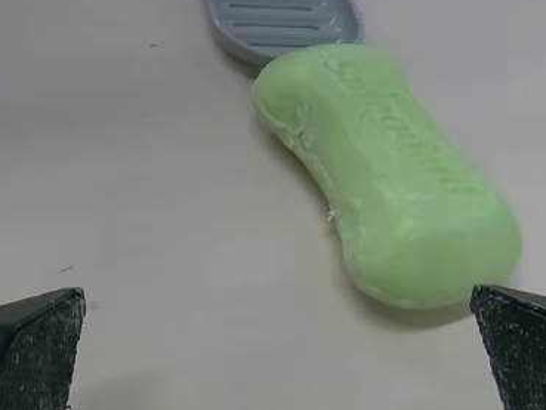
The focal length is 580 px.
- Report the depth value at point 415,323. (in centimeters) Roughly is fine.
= 15
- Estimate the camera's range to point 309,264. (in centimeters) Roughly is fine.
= 15
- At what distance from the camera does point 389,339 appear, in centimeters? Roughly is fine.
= 14
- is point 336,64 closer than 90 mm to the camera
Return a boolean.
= False
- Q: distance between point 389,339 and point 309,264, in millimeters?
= 28
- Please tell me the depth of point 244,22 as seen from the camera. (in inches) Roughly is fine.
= 8
